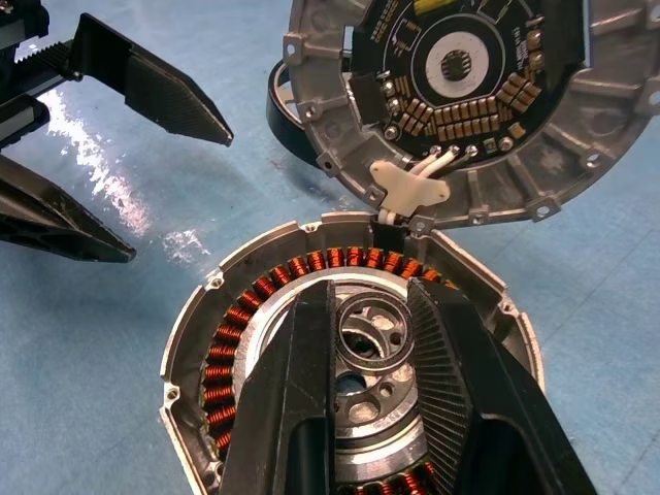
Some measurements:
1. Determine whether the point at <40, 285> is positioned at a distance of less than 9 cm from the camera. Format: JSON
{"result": false}
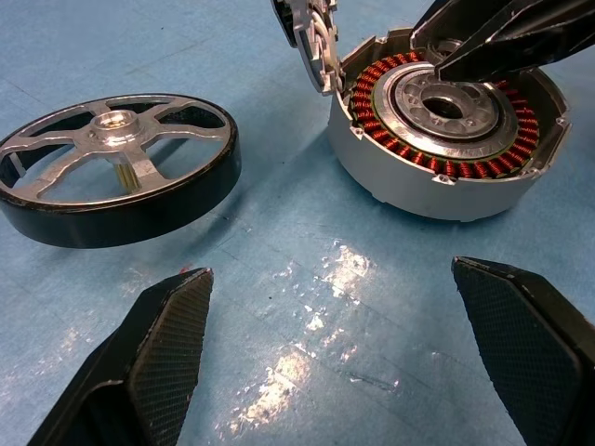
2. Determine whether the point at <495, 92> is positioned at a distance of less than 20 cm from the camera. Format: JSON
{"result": true}
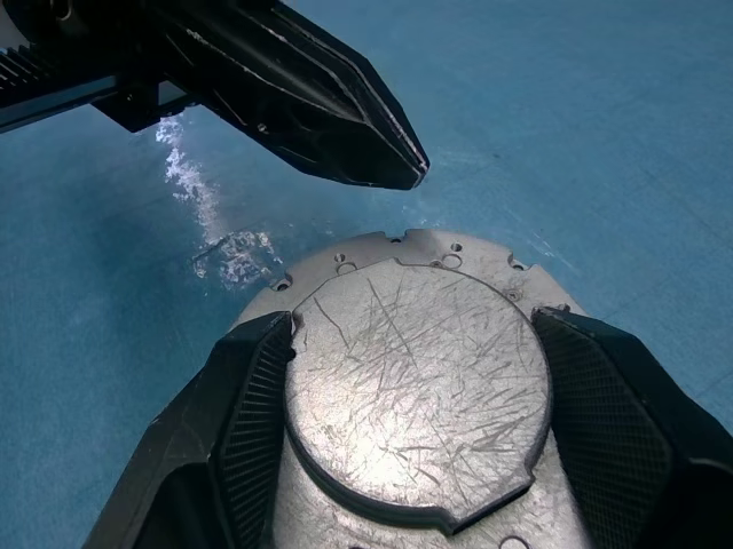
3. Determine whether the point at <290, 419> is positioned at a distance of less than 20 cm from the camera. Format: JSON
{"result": true}
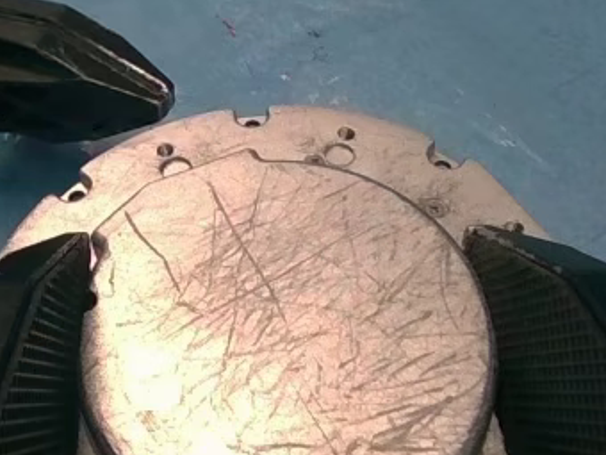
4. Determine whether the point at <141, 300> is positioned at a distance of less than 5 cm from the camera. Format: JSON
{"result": false}
